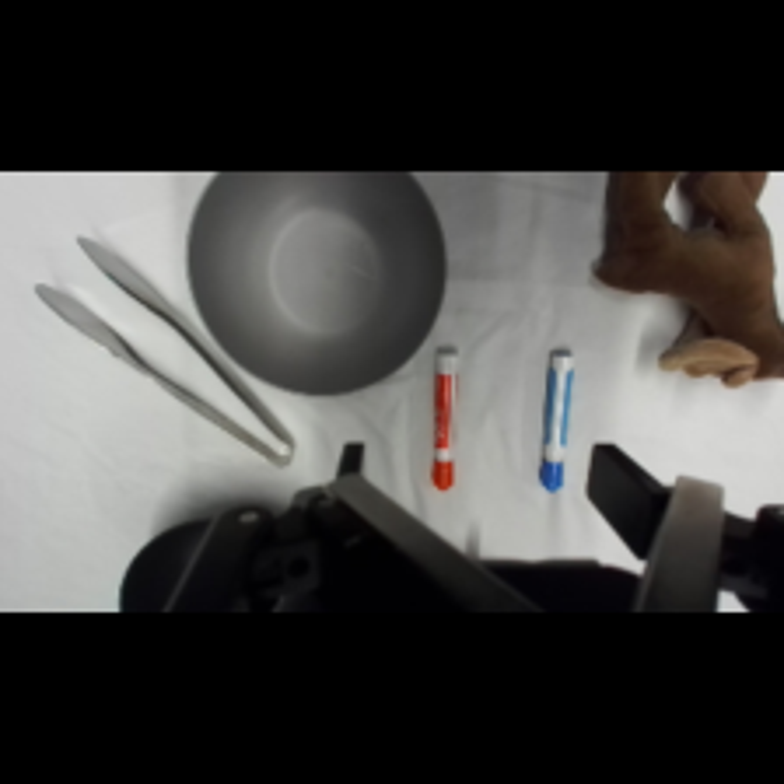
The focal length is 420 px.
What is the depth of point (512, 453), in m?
0.390
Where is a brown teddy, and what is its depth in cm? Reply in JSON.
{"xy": [726, 267], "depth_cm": 32.1}
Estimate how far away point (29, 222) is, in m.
0.333
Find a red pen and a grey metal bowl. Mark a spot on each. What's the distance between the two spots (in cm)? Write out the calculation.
Red pen: pixel (446, 358), depth ≈ 36.0 cm
Grey metal bowl: pixel (313, 281), depth ≈ 34.8 cm
Offset across the image ≈ 12.7 cm
Depth offset = 36.0 - 34.8 = 1.2 cm
Straight-line distance = sqrt(offset across the image^2 + depth offset^2) = sqrt(12.7^2 + 1.2^2) = 12.8 cm
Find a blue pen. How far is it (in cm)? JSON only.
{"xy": [561, 369], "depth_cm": 36.6}
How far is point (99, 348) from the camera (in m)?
0.357
